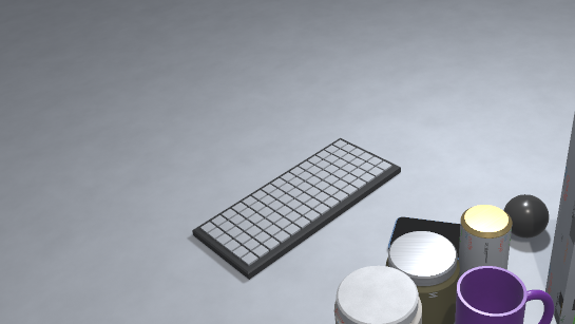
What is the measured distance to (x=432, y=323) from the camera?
2.303 ft

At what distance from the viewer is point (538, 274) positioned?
2.543 ft

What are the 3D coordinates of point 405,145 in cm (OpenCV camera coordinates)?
(19.3, -2.8, 103.5)

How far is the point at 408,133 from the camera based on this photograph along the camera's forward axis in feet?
3.482

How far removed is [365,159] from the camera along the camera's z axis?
98.7 centimetres

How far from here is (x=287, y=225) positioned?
2.902 ft

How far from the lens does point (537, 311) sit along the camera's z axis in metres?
0.730

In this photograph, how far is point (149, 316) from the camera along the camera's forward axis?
0.801 m

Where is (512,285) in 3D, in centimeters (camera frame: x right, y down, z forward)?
(22.8, 12.5, 64.0)

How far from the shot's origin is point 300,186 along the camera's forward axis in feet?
3.126

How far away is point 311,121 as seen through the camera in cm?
112.9
